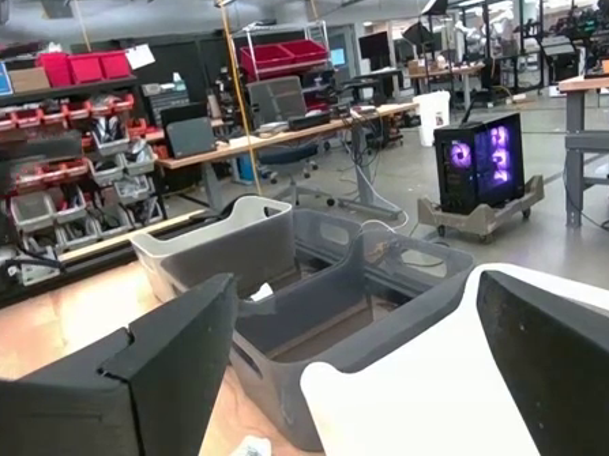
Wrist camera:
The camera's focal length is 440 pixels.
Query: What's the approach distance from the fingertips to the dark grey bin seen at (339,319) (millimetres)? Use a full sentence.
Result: The dark grey bin seen at (339,319) lies ahead of the gripper tips, along the gripper axis, by 306 mm.
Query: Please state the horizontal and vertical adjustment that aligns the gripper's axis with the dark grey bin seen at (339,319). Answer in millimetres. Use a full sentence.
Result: The gripper should go 20 mm to the right and 216 mm down.
